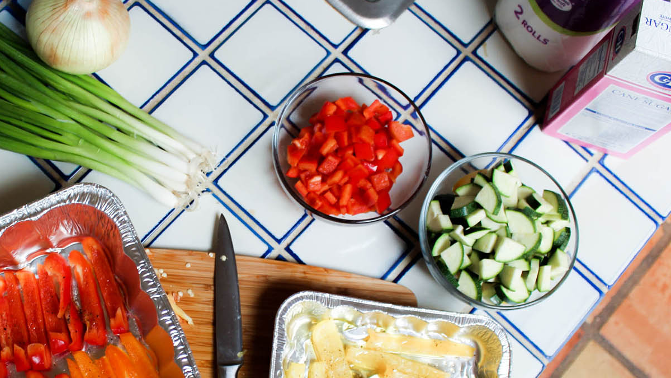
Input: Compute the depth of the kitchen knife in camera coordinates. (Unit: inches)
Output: 24.4 inches
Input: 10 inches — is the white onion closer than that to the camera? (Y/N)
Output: N
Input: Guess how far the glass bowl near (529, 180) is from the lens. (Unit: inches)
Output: 25.8 inches
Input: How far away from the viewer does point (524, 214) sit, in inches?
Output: 23.9 inches
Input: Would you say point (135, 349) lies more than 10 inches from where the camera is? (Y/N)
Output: Y
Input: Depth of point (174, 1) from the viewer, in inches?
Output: 27.3 inches
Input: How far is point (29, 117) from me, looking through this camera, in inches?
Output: 25.0 inches
